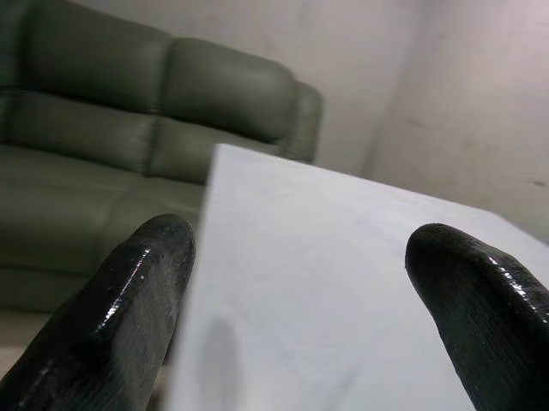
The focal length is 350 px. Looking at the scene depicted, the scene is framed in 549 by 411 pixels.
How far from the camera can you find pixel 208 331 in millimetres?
233

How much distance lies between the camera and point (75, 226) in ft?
2.902

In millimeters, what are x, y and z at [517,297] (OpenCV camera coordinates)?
(44, 17, 64)

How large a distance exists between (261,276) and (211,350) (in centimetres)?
10.7

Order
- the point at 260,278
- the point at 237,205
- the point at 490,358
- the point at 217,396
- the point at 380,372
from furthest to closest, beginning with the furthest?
the point at 237,205 → the point at 260,278 → the point at 380,372 → the point at 217,396 → the point at 490,358

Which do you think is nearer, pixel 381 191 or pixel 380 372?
pixel 380 372

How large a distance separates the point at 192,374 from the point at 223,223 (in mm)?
218

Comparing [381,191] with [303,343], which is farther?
[381,191]

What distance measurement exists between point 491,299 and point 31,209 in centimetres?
104.0

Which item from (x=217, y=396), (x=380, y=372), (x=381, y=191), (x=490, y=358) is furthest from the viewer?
(x=381, y=191)

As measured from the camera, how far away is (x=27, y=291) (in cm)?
95.9

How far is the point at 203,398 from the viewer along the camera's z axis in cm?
18.6

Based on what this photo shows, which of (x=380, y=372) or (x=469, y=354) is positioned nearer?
(x=469, y=354)

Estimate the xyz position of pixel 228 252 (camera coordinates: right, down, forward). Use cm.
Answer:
(-5.0, 4.6, 34.2)

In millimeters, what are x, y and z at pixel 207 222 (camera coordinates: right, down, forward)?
(-82, 18, 392)

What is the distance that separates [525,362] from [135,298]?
69 mm

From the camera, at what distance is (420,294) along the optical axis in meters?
0.096

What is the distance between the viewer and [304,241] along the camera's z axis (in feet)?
1.367

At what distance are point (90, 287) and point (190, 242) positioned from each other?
3.5 cm

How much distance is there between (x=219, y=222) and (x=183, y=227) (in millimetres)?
309

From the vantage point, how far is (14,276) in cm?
93.1

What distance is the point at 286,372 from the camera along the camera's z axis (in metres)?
0.220

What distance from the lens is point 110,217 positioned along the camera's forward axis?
920 mm
